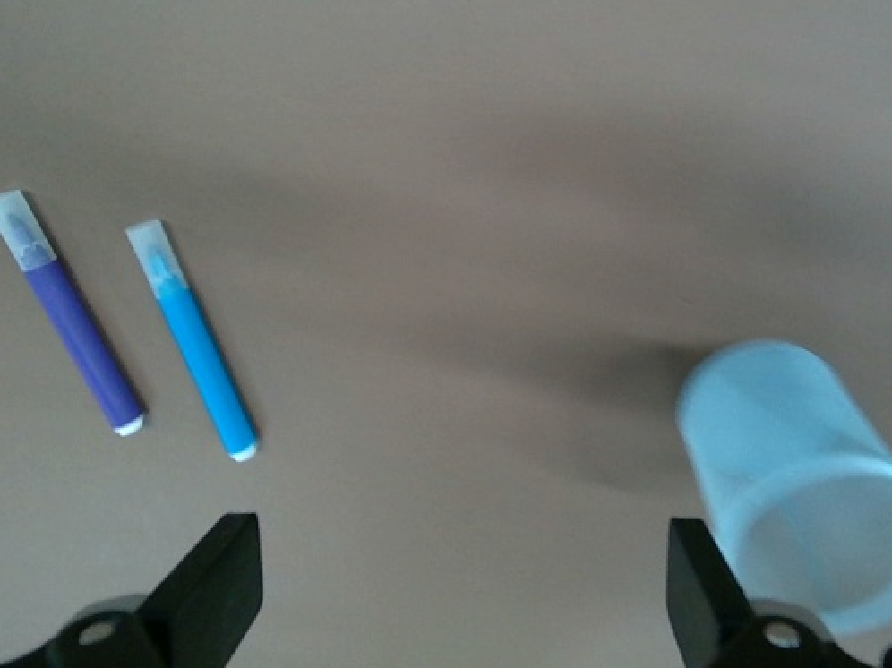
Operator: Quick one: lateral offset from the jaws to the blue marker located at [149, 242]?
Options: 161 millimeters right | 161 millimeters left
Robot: 161 millimeters left
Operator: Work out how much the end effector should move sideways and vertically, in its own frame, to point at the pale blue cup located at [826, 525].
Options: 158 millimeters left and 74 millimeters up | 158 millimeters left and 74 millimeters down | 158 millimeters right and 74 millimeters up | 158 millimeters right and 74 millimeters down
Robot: 158 millimeters right and 74 millimeters down
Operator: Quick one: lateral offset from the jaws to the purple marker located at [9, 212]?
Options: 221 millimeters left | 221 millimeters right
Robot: 221 millimeters left
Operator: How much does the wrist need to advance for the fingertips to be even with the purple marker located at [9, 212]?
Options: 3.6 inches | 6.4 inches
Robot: 6.4 inches
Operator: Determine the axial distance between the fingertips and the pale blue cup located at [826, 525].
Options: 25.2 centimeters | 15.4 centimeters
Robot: 15.4 centimeters
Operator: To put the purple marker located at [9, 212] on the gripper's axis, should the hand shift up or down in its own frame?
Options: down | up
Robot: up
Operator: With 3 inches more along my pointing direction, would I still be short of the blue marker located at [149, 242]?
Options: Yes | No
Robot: Yes
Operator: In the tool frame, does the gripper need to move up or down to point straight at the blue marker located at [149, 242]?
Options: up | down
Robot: up
